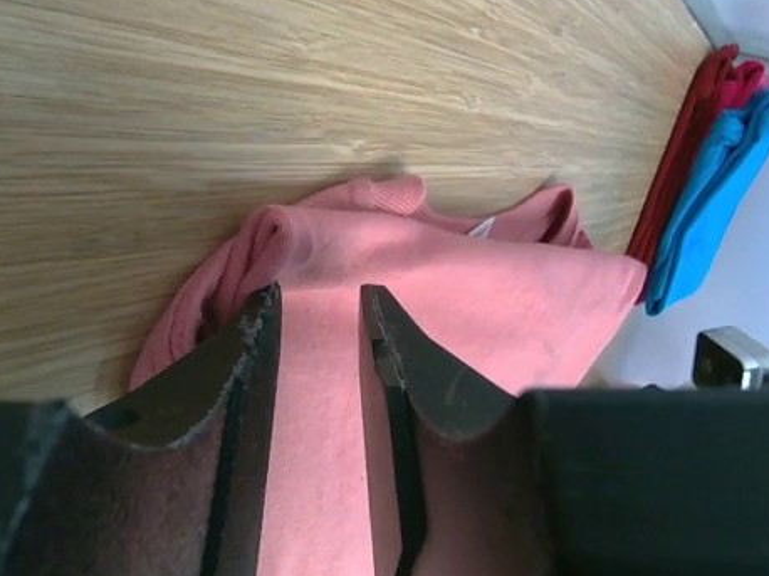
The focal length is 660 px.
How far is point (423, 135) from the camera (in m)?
0.19
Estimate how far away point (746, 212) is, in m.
0.76
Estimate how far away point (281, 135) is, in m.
0.14
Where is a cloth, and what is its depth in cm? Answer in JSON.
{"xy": [739, 145], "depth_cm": 51.6}
